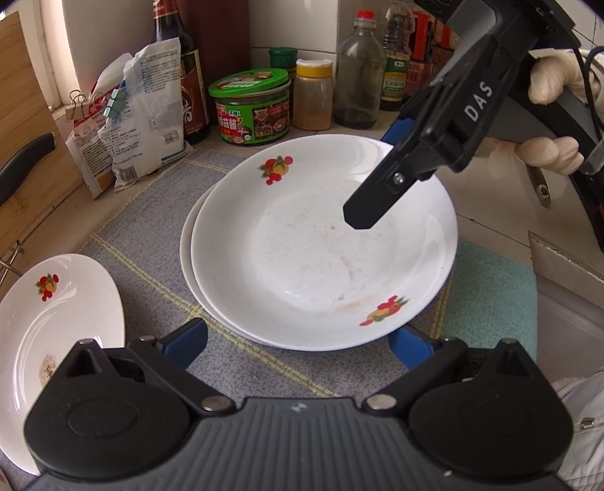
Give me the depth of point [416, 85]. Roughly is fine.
17 inches
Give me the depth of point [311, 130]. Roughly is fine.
14 inches
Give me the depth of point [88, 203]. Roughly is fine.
11 inches
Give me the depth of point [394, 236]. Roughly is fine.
7 inches
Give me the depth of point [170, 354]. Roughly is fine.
4 inches
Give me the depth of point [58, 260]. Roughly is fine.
7 inches
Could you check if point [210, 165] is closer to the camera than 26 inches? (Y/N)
Y
